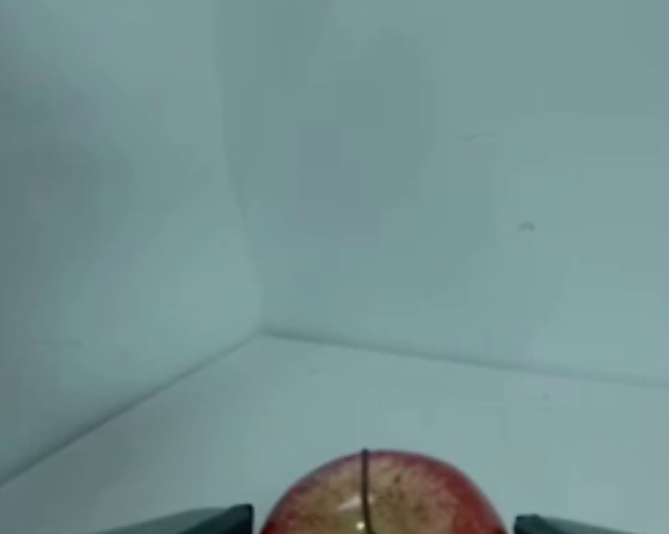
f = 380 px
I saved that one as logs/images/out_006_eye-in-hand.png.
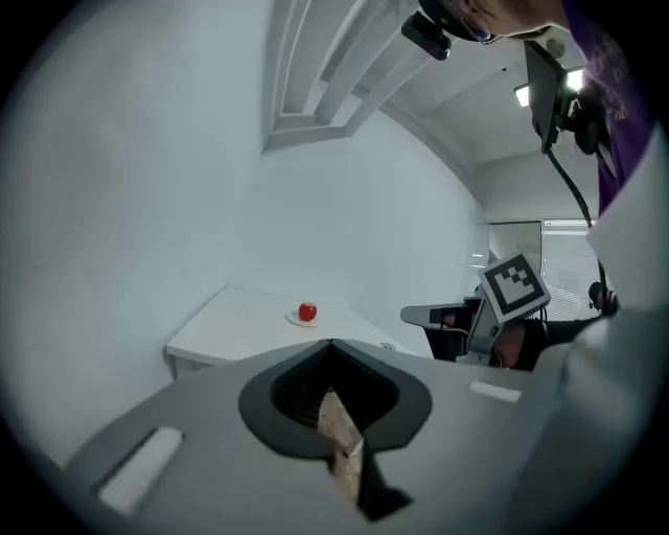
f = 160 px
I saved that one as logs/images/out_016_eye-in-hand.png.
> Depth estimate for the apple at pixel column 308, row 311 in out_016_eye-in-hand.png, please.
About 664 millimetres.
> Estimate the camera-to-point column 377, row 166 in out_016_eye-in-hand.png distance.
Approximately 1090 millimetres.
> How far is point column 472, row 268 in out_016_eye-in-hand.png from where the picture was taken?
1816 millimetres from the camera.
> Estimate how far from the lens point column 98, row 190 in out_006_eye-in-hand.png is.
441 millimetres from the camera.
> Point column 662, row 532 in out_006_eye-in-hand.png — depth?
Somewhere near 143 millimetres.
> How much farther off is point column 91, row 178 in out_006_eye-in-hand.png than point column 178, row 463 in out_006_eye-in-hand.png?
113 millimetres.
